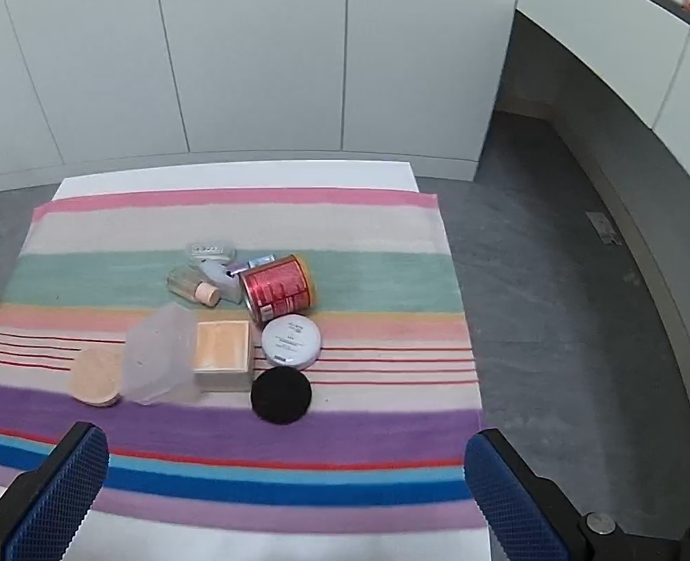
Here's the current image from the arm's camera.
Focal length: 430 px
> distance camera the peach square case located at 222,349
a) 19.4 cm
b) 10.7 cm
c) 35.4 cm
c
> Please report the distance between the lens and the beige puff located at 96,384.
a) 35.8 cm
b) 8.8 cm
c) 14.1 cm
d) 22.4 cm
a
> nearer the camera? the frosted plastic box located at 160,365 or point 539,523
a) point 539,523
b) the frosted plastic box located at 160,365
a
> How far away from the viewer does the striped cloth located at 351,438 sit?
a) 35.7 cm
b) 18.5 cm
a
> Give me the depth of the red can located at 278,288.
a) 39.6 cm
b) 70.0 cm
a
> Looking at this photo, would you say the white round compact located at 291,340 is nearer to the camera than point 577,37?
a) Yes
b) No
a
> How far is point 73,473 from me, looking through this camera?
a) 7.7 cm
b) 13.2 cm
a
> How far away does point 228,264 sit from the point where this was shot?
a) 20.0 cm
b) 47.2 cm
c) 30.7 cm
b
